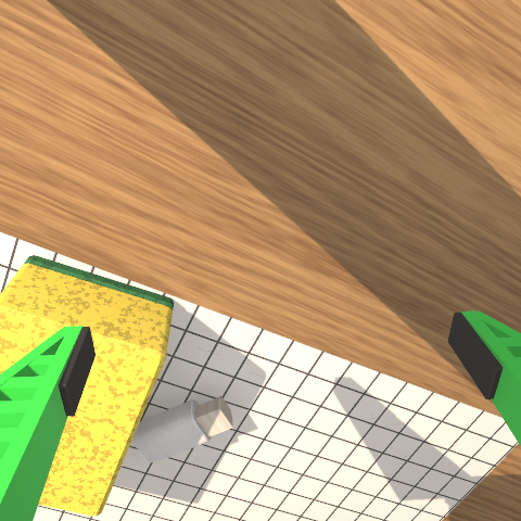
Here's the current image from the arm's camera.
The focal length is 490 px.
(1) Say the move that gets the fingers lined up with the sponge located at (113, 376).
Solution: Left: 0.053 m and down: 0.049 m
(2) how much do i slide the jaws over and up or down so they're lined up on the plug located at (181, 428)
Solution: Left: 0.033 m and down: 0.103 m
(3) the spot at (224, 164) less than 0.05 m from the end effector fingertips
Answer yes or no.
Solution: No
(4) How far must the jaws travel forward to reach the level of the plug located at (181, 428)?
Solution: 0.066 m
(5) Does the TCP fall short of the sponge located at (113, 376) after 0.07 m along its heading? Answer yes or no.
Solution: No
(6) Distance the end effector must still advance to draw even with the spot at (225, 325)?
Solution: 0.081 m
